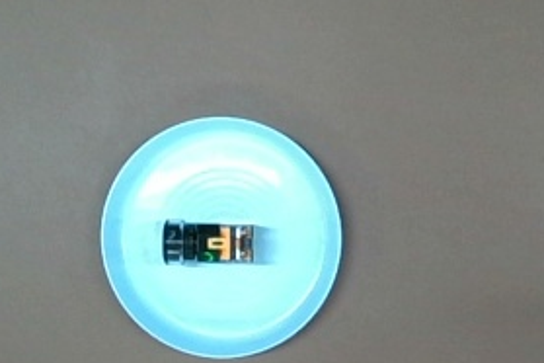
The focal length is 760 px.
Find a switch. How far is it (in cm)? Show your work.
Location: (213, 242)
Edge pixels: (162, 242), (254, 242)
Apparent size = 254 − 162 = 92 px
Real size ≈ 7.0 cm
Distance = focal length × real size ÷ apparent size = 760 × 7.0 ÷ 92 = 57.8 cm
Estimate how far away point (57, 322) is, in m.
0.602
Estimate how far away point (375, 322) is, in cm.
60.4
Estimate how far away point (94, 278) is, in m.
0.600
